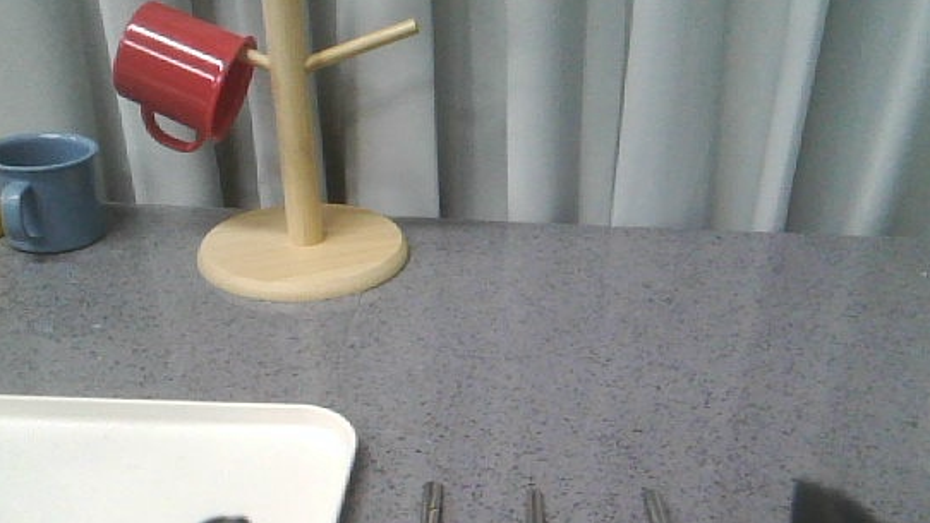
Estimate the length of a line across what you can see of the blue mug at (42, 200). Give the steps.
Real size ≈ 8.9 cm
Edges: (36, 134), (47, 252)
Apparent size = √((47 − 36)² + (252 − 134)²) = 119 px
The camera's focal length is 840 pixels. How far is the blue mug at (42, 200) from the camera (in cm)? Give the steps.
Depth = focal length × real size / apparent size = 840 × 8.9 / 119 = 62.8 cm
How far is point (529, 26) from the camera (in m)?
0.629
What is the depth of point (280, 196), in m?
0.698
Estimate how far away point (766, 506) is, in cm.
41.0
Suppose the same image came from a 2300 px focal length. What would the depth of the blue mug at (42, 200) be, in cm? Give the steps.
Depth = focal length × real size / apparent size = 2300 × 8.9 / 119 = 172.0 cm
